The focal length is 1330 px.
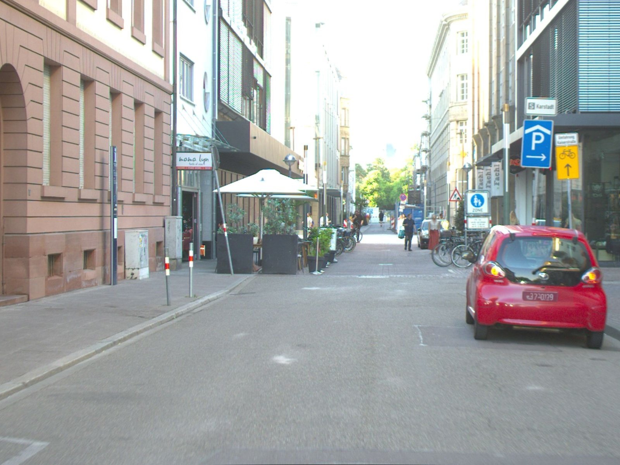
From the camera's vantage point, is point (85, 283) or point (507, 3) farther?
point (507, 3)

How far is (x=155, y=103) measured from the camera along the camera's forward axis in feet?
104

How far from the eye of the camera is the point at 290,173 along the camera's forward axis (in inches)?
1544

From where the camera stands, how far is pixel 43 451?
9.08 m

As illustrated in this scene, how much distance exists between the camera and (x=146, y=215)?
3101 centimetres

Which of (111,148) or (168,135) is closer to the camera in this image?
(111,148)

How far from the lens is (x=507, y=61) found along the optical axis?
64840mm

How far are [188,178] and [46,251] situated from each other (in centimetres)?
1593

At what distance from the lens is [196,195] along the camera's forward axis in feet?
136

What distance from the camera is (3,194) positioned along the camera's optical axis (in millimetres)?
21519

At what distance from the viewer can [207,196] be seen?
41525 millimetres

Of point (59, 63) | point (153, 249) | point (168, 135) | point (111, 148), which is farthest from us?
point (168, 135)

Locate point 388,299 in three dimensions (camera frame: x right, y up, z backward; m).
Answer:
(1.48, -1.25, -24.90)

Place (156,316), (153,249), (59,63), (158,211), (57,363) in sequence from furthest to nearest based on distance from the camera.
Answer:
(158,211), (153,249), (59,63), (156,316), (57,363)

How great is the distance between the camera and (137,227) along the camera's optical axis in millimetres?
29701

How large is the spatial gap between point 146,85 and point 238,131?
1406 cm

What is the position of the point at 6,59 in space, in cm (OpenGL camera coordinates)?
(-451, 256, -1978)

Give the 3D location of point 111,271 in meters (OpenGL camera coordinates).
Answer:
(-4.00, -0.77, -26.88)

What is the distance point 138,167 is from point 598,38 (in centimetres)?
1389

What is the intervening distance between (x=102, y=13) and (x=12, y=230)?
639 cm

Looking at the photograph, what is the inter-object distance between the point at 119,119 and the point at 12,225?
6627 mm

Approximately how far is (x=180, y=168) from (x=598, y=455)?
2737 centimetres
